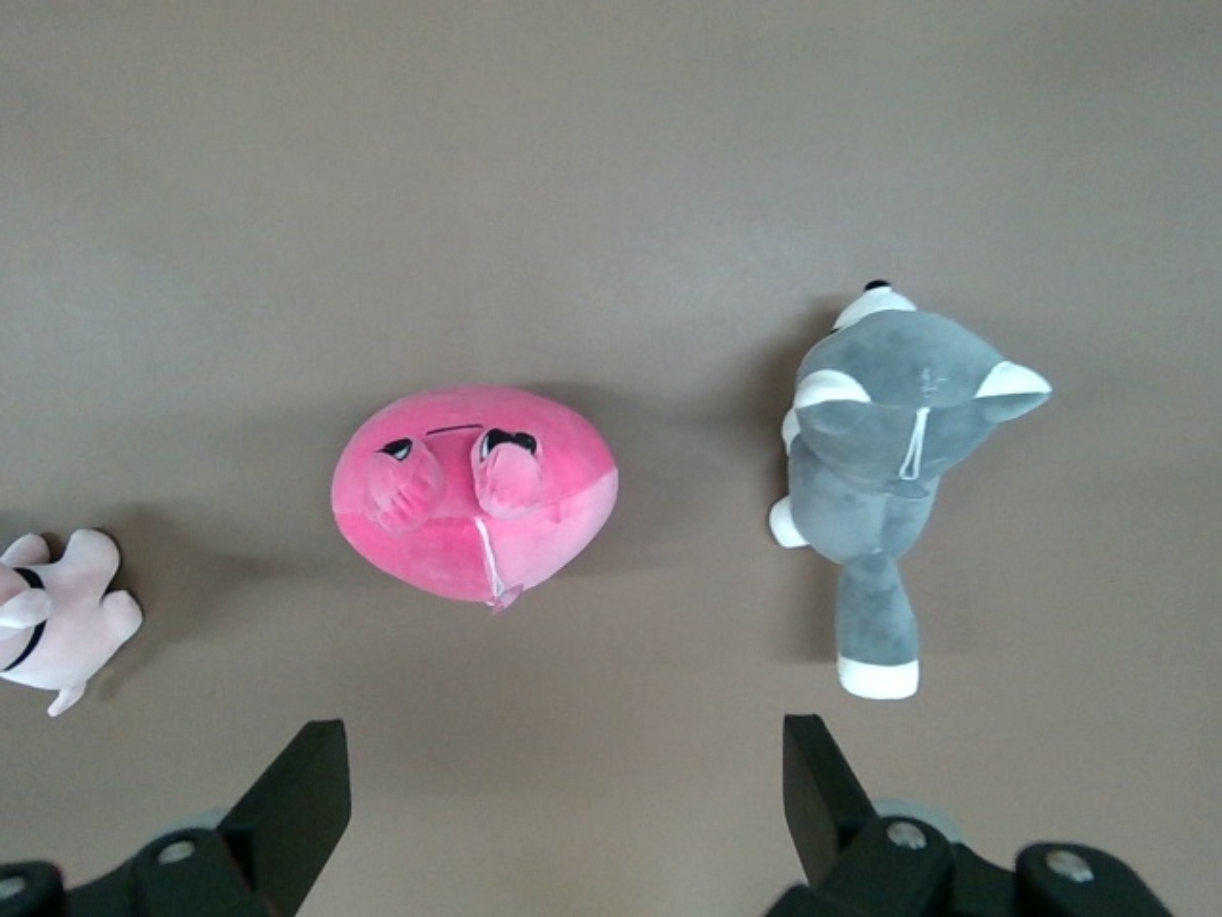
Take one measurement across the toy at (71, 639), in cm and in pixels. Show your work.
True span ≈ 13.7 cm
Endpoints: (71, 535), (71, 705)
Span in pixels = 705 − 535 = 170 px
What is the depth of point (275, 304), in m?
0.563
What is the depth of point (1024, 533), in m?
0.579
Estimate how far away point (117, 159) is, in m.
0.547
